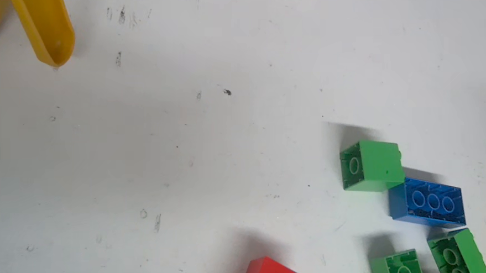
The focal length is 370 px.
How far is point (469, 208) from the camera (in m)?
0.362
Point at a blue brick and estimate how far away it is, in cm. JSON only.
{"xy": [422, 201], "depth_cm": 31.6}
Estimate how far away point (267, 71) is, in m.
0.325
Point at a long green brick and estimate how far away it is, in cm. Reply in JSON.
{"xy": [396, 270], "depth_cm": 28.3}
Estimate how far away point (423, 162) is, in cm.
35.9
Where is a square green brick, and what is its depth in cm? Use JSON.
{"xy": [370, 162], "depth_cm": 29.5}
